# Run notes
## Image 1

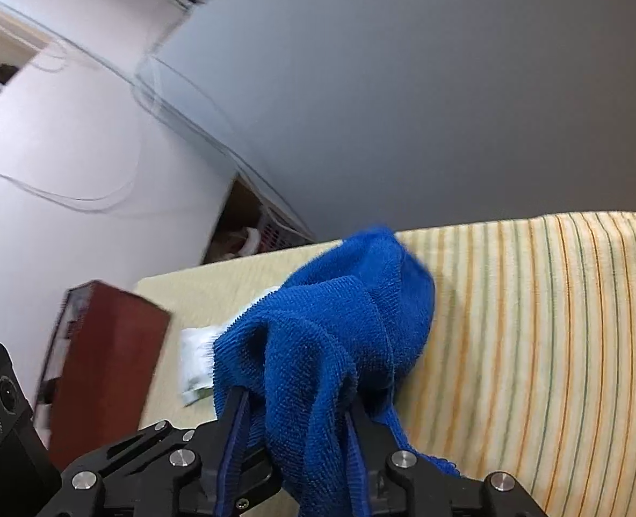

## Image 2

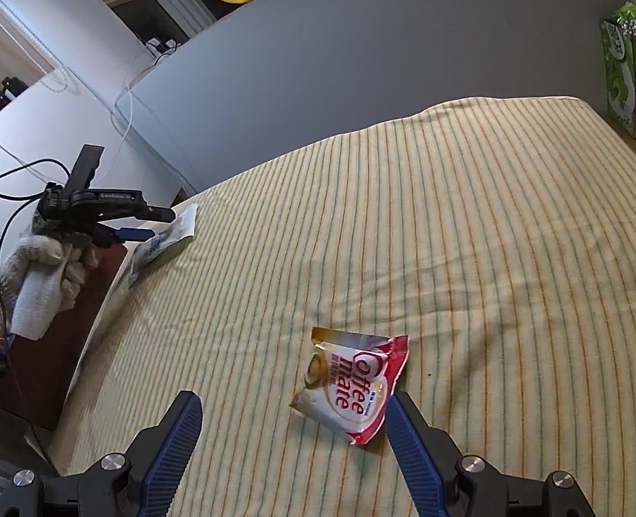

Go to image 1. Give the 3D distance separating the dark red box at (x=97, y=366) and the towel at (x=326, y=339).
~11.1 in.
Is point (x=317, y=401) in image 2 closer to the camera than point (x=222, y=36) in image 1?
Yep.
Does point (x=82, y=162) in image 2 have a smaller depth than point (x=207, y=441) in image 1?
Nope.
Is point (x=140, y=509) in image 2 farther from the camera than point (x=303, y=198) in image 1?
Nope.
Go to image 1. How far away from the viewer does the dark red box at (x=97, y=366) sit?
~10.2 in.
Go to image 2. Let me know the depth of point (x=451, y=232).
~8.0 in.
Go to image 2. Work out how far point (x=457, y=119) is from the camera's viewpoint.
~10.9 in.
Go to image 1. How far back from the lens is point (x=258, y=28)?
~16.2 in.
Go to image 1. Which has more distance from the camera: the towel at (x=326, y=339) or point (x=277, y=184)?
Point (x=277, y=184).
